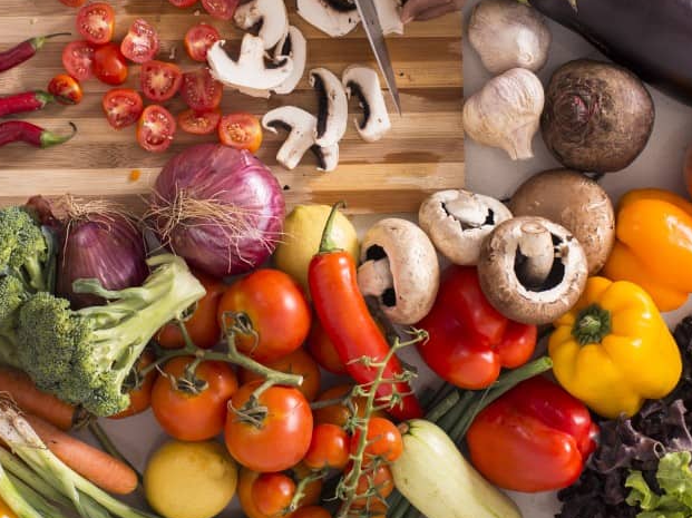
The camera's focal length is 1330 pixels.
Input: Work out how far the broccoli floret at <101, 335> is from the eggplant at <660, 27>. Tell me briefly.
Output: Around 43.9 centimetres, point to point.
Input: Work out how far the spot at pixel <515, 304> is from the red chili pepper at <357, 329>. Tell me briefly.
Output: Around 11.1 centimetres, point to point.
Input: Work out how far the spot at pixel <218, 49> is from the spot at pixel <335, 111>. Tell me briefly.
Output: Around 9.6 centimetres, point to point.
Input: Distance of the eggplant from the lens? Tell me briefly.
Output: I'd estimate 94.9 centimetres.
Input: How far from the camera would you say the red chili pepper at <357, 329> is? Tell me briefly.
Output: The red chili pepper at <357, 329> sits about 91.7 centimetres away.
Input: What's the z-distance of the broccoli floret at <101, 335> from the camera? Tell me briefly.
Output: Roughly 88.7 centimetres from the viewpoint.
